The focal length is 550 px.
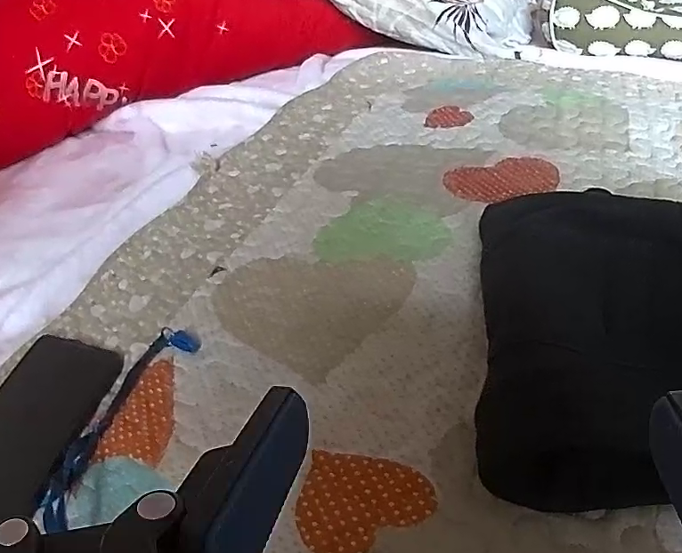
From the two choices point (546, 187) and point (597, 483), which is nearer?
point (597, 483)

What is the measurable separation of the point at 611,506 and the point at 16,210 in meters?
0.63

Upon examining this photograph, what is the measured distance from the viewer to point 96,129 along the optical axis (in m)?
0.71

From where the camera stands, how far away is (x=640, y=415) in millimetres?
200

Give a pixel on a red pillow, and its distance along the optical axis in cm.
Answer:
[40, 83], 61.0 cm

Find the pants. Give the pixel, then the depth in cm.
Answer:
(650, 345), 22.4 cm

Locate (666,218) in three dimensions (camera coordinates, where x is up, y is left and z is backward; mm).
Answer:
(34, -185, -275)

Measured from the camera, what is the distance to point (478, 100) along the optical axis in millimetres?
532

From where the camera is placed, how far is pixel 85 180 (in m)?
0.57

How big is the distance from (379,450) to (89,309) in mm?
241

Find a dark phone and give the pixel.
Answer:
[27,434]

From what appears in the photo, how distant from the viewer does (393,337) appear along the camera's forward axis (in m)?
0.30

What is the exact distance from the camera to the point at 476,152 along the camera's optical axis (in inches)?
18.15

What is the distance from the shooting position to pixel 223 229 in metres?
0.42

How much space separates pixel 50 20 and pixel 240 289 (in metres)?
0.53

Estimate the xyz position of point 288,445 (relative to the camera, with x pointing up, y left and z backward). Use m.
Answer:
(-0.034, 0.012, -0.108)

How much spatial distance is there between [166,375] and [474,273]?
196mm

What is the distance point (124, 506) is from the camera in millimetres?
236

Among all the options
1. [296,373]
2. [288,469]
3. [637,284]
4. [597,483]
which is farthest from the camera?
[296,373]

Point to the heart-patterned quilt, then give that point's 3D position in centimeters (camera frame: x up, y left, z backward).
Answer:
[396,234], at (2.9, -3.8, -38.0)
